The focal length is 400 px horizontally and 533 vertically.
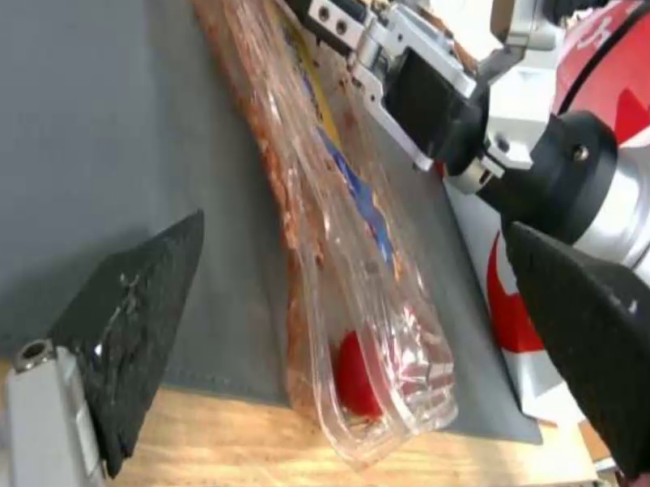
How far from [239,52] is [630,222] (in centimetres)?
19.9

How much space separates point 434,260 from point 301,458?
0.757 feet

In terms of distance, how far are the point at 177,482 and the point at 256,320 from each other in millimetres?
53

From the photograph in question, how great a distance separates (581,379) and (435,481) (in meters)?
0.134

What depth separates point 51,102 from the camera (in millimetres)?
116

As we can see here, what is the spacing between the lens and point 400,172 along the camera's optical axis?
0.359m

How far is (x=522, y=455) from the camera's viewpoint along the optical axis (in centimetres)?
34.0

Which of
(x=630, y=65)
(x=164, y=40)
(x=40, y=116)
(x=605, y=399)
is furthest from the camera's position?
(x=630, y=65)

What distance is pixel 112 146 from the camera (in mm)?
127

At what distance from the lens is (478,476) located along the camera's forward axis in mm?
252

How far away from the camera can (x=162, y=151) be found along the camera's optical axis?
143mm

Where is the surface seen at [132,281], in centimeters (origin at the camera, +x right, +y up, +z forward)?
(-4.3, -0.6, 8.8)

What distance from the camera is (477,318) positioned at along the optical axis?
15.03 inches

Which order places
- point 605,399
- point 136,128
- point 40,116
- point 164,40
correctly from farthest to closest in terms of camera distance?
point 164,40 → point 136,128 → point 40,116 → point 605,399

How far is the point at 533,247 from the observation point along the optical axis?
11.2 centimetres

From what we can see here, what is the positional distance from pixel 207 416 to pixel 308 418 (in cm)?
4.1

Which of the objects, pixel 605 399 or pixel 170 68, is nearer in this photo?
pixel 605 399

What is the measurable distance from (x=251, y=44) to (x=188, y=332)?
98 millimetres

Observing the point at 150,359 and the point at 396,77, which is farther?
the point at 396,77

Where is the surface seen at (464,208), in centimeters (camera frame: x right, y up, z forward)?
(16.5, 3.2, 46.6)

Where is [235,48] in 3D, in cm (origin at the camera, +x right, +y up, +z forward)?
(-3.9, 6.5, 17.4)

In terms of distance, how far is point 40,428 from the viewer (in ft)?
0.203

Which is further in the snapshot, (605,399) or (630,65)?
(630,65)
